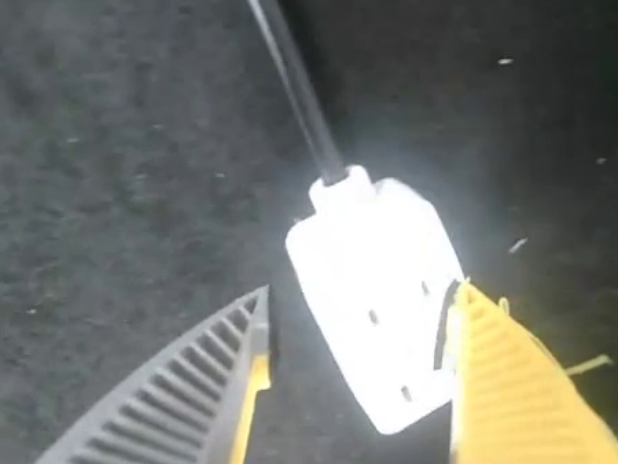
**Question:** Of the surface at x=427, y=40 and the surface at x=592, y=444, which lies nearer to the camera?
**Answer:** That's the surface at x=592, y=444.

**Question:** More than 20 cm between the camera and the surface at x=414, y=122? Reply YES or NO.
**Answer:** NO.

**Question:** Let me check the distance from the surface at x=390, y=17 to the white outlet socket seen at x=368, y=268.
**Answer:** Around 4.6 cm.

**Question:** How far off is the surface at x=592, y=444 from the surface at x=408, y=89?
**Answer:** It's about 6.8 cm.

